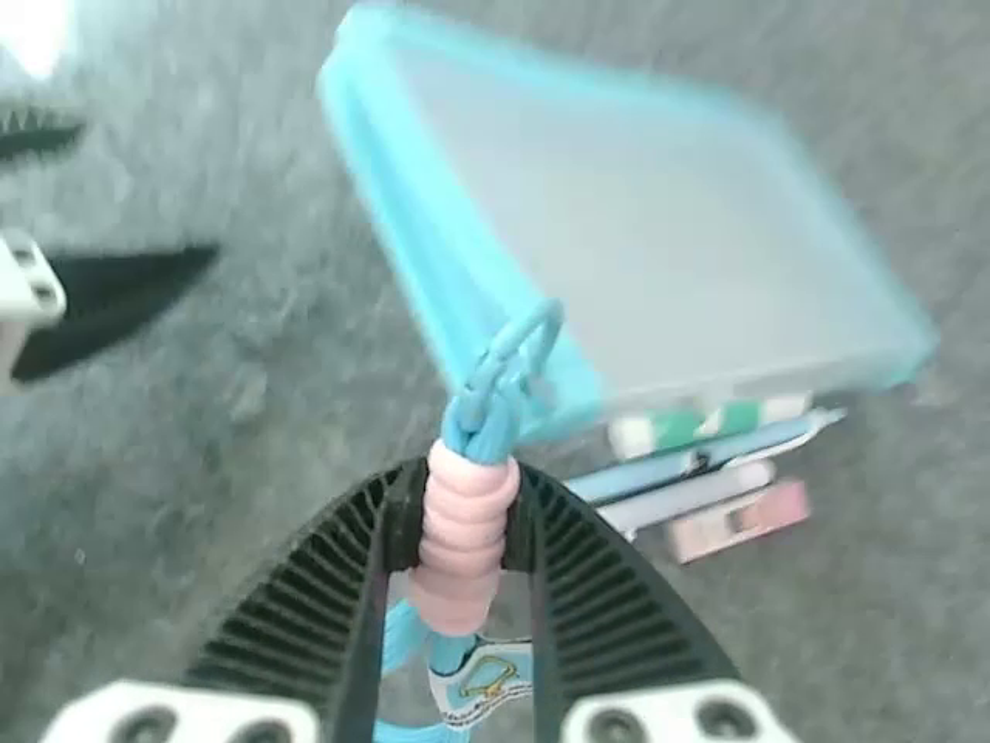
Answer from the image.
Please work out how wide the pink eraser is.
About 0.019m, judging by the image.
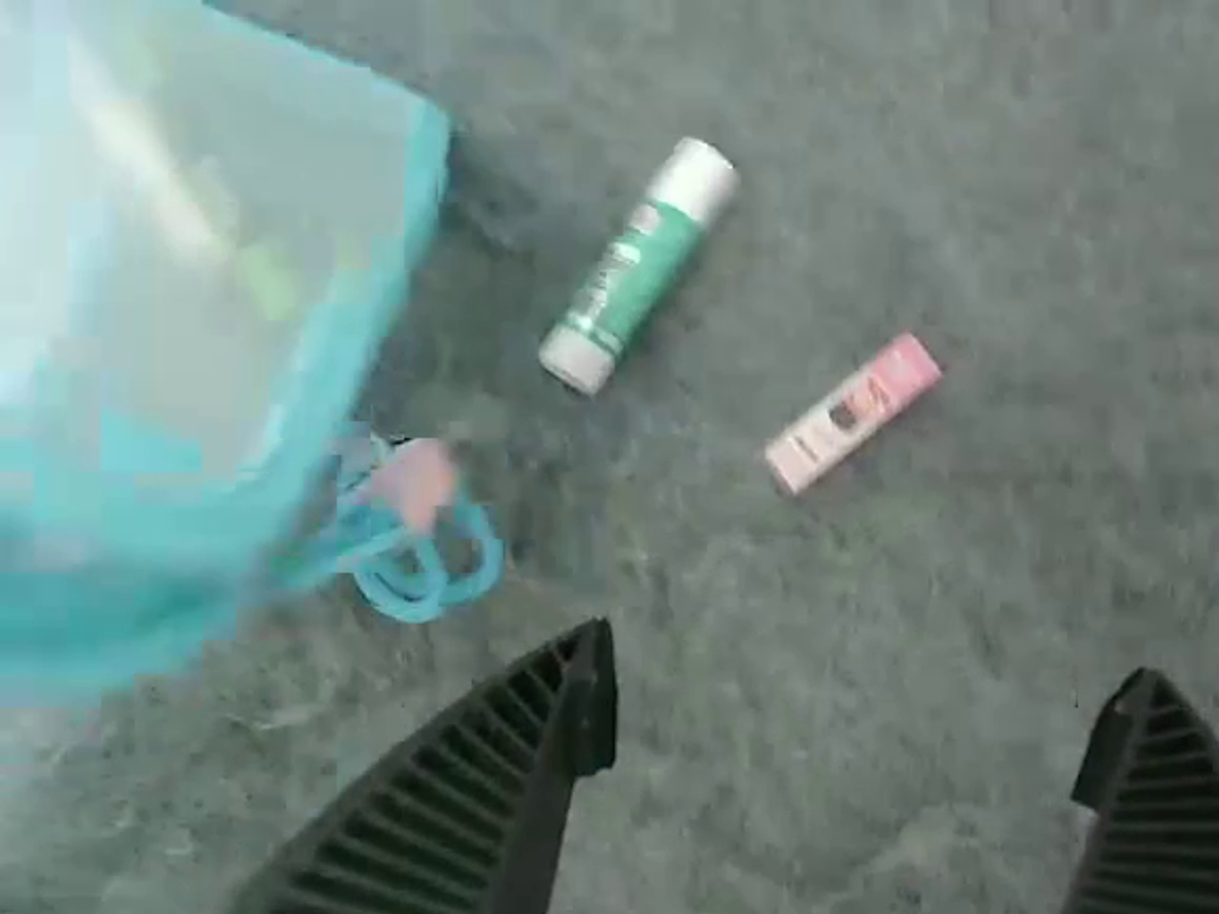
Please work out how wide the small pink eraser at pixel x=881, y=388 is.
About 0.019m, judging by the image.
